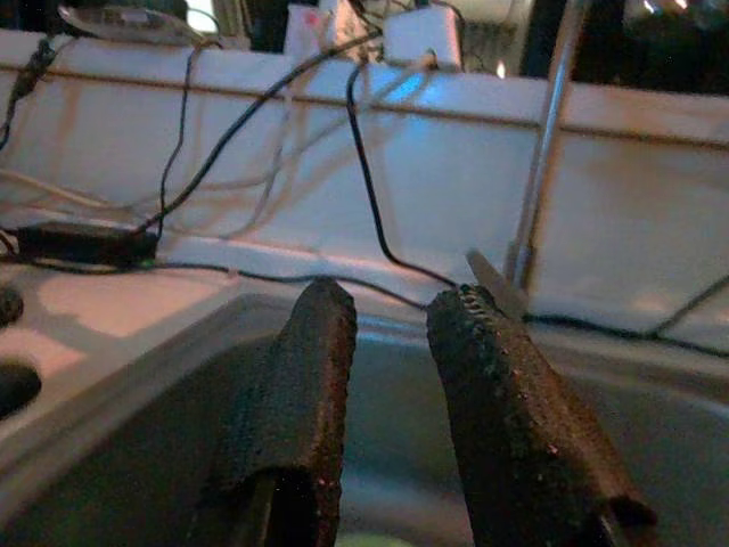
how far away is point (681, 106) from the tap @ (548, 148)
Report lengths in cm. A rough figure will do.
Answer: 12 centimetres.
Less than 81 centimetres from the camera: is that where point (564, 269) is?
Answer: Yes.
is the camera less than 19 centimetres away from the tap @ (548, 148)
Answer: No.
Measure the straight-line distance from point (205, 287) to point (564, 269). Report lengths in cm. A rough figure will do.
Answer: 35 centimetres.
